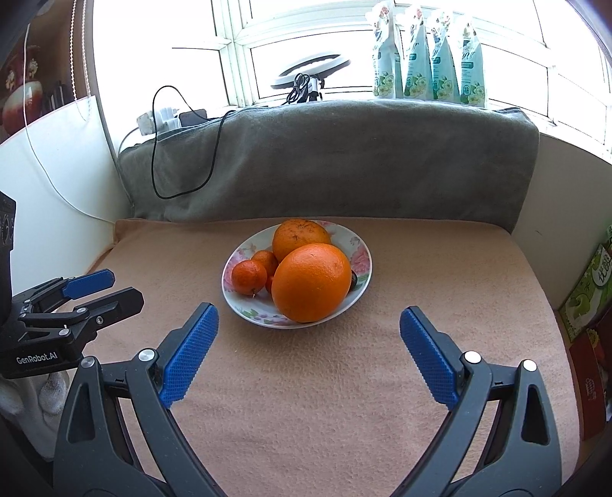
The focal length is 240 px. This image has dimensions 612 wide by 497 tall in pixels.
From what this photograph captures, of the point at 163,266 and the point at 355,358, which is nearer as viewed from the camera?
the point at 355,358

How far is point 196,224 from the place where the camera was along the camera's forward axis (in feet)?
1.44

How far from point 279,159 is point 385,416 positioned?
0.33 metres

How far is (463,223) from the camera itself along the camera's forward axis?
1.033 ft

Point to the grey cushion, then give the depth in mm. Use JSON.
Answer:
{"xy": [344, 164], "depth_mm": 309}

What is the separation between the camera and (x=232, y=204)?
374 mm

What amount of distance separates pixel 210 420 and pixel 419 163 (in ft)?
1.25

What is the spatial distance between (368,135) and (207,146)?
0.25 m

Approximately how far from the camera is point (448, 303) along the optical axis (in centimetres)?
22.3

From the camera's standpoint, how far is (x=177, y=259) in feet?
1.21

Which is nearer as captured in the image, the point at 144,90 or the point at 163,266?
the point at 163,266

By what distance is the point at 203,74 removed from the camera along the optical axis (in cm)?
75.5

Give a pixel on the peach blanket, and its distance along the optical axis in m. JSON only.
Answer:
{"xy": [306, 401], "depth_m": 0.168}

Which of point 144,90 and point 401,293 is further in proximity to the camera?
point 144,90

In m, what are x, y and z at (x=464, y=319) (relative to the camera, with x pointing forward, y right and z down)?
(0.201, 0.168, 0.082)

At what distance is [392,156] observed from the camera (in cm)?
28.6

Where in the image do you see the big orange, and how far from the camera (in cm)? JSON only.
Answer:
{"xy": [311, 282], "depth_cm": 18.8}

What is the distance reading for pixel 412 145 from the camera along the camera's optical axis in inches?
10.56

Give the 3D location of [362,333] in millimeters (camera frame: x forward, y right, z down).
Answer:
(218, 55, 91)

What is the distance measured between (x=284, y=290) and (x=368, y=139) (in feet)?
0.71
